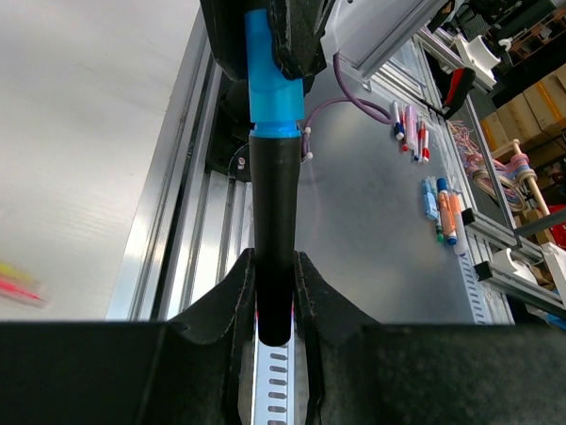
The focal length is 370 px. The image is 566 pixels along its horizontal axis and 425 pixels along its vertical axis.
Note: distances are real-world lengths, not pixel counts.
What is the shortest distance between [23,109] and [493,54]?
1.326m

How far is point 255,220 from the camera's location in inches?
4.64

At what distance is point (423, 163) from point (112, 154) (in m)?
0.566

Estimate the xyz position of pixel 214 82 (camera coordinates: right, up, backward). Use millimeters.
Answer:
(-89, 168, -474)

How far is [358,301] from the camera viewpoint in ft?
1.428

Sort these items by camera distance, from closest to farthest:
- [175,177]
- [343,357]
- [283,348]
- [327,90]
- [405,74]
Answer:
1. [343,357]
2. [283,348]
3. [175,177]
4. [327,90]
5. [405,74]

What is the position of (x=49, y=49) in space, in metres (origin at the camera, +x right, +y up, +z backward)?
(-0.231, 0.161, -0.359)

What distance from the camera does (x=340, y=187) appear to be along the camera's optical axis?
52.3 cm

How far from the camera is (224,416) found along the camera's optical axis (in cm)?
6.8

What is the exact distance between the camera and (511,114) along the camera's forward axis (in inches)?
130.71

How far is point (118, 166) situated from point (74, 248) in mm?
91

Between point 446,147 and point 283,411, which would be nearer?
point 283,411

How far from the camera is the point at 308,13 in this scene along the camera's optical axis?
9.8cm

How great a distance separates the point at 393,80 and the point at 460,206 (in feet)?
1.115

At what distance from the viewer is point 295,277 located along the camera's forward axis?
0.402 feet

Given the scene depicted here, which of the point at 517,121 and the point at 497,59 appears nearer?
the point at 497,59

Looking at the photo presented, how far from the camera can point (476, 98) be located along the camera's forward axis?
3.854 m

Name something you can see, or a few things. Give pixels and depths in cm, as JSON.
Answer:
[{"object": "blue pen cap", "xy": [271, 88], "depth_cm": 10.3}, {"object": "black-barrelled pen", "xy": [272, 201], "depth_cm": 11.2}]
